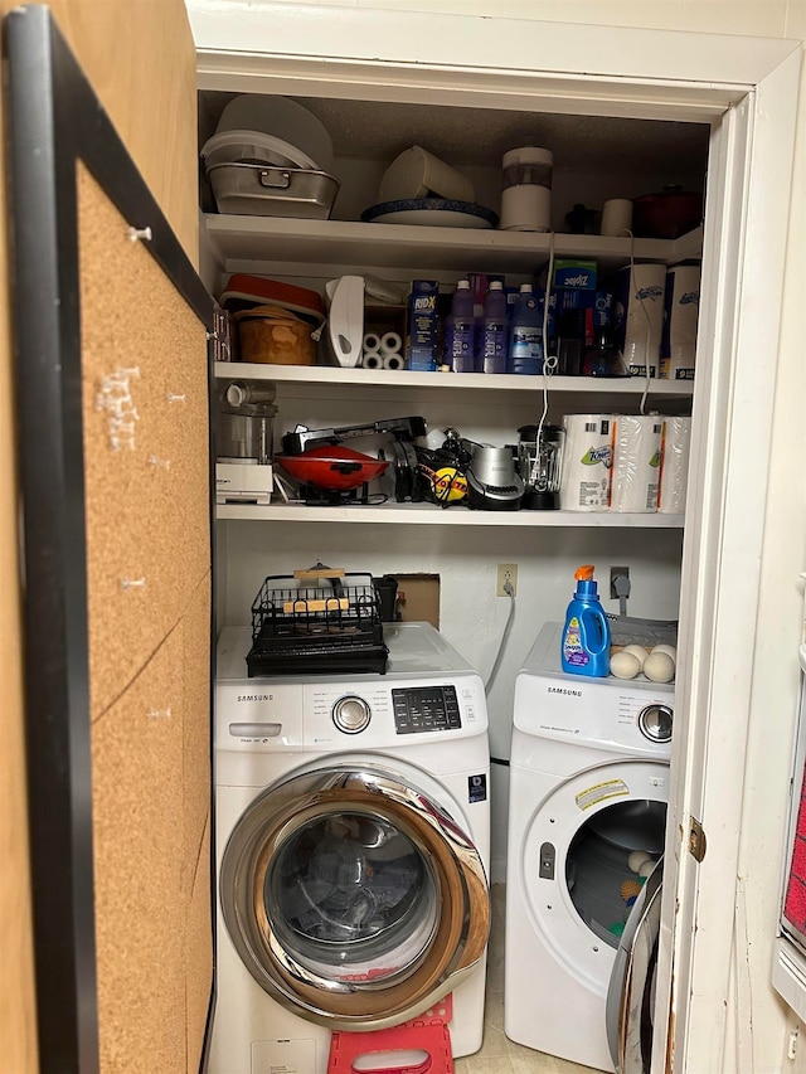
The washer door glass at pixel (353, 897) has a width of 54.7 cm.
